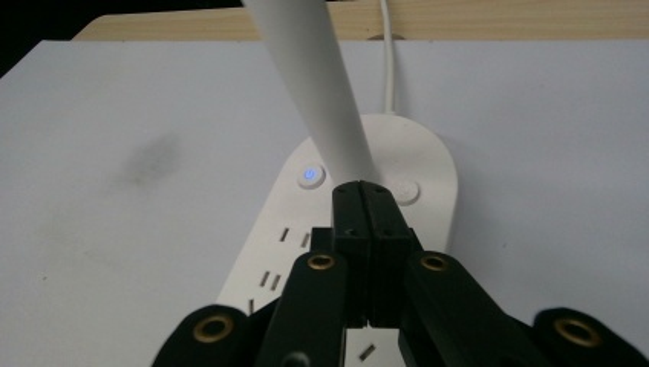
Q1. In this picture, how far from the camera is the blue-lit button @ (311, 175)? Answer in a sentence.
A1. The image puts the blue-lit button @ (311, 175) at a depth of 184 millimetres.

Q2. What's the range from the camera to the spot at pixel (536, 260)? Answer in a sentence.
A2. The camera is separated from the spot at pixel (536, 260) by 157 millimetres.

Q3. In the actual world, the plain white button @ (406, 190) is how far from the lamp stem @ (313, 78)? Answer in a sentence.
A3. From the plain white button @ (406, 190) to the lamp stem @ (313, 78) it is 81 millimetres.

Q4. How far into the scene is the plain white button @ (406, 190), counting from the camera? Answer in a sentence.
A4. The distance between the camera and the plain white button @ (406, 190) comes out to 163 millimetres.

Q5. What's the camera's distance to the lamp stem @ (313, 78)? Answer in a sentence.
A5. From the lens, the lamp stem @ (313, 78) is about 105 millimetres away.

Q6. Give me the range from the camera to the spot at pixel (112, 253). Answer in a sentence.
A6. The distance from the camera to the spot at pixel (112, 253) is 241 millimetres.

